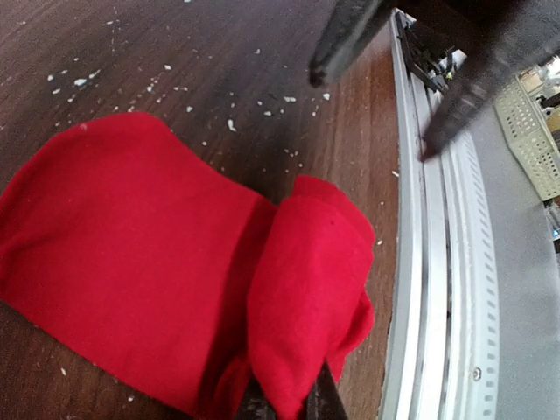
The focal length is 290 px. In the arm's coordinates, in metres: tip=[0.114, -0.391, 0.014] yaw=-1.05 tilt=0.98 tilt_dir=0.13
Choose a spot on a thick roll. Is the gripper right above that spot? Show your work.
Thick roll: at (306, 289)
Going straight down, the gripper lands at: (290, 368)
Gap right in the image ~ -0.009 m, after correcting for the viewing angle (in raw pixels, the point is right of the landing spot)
Gap up in the image ~ 0.024 m
Image right, in the arm's axes = (cos(yaw), sin(yaw)) = (cos(-1.05), sin(-1.05)) = (0.498, -0.867)
Image up, in the arm's axes = (-sin(yaw), cos(yaw)) = (0.867, 0.498)
Move = gap right * image right + gap up * image up = -0.009 * (0.498, -0.867) + 0.024 * (0.867, 0.498) = (0.016, 0.020) m
Goal = tip + move = (0.114, -0.391) + (0.016, 0.020) = (0.130, -0.371) m
Length of the move = sqrt(0.016**2 + 0.020**2) = 0.026 m
Lined up (within 0.02 m)? 0.026 >= 0.02, so no
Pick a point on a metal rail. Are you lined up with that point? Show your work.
Metal rail: at (428, 262)
Going straight down, the gripper lands at: (290, 368)
Gap right in the image ~ 0.107 m
Gap up in the image ~ 0.056 m
Image right, in the arm's axes = (cos(yaw), sin(yaw)) = (cos(-1.05), sin(-1.05)) = (0.498, -0.867)
Image up, in the arm's axes = (-sin(yaw), cos(yaw)) = (0.867, 0.498)
Move = gap right * image right + gap up * image up = 0.107 * (0.498, -0.867) + 0.056 * (0.867, 0.498) = (0.102, -0.065) m
Goal = tip + move = (0.114, -0.391) + (0.102, -0.065) = (0.216, -0.456) m
Length of the move = sqrt(0.102**2 + (-0.065)**2) = 0.121 m
Lined up (within 0.02 m)? 0.121 >= 0.02, so no
